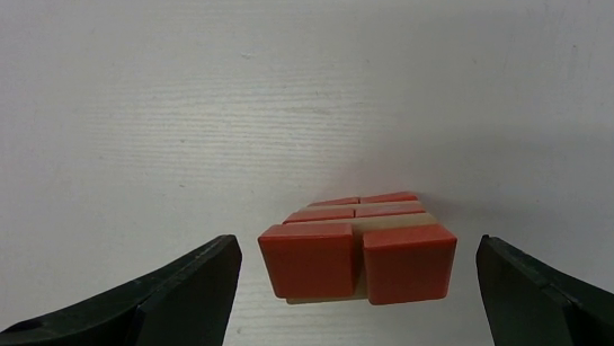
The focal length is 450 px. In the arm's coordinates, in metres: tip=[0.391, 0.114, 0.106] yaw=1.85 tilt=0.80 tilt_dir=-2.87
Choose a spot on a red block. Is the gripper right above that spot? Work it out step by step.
Red block: at (408, 259)
Where the gripper would land: (355, 246)
Gap right in the image ≈ 0.017 m
Gap up in the image ≈ -0.003 m
Image right, in the arm's axes = (cos(yaw), sin(yaw)) = (cos(1.85), sin(1.85)) = (-0.276, 0.961)
Image up, in the arm's axes = (-sin(yaw), cos(yaw)) = (-0.961, -0.276)
Move = gap right × image right + gap up × image up = 0.017 × (-0.276, 0.961) + (-0.003) × (-0.961, -0.276) = (-0.002, 0.017) m
New position = tip + move = (0.391, 0.114) + (-0.002, 0.017) = (0.389, 0.131) m
Length of the move = √((-0.002)² + 0.017²) = 0.017 m
Lined up (within 0.02 m)? 0.017 < 0.02, so yes
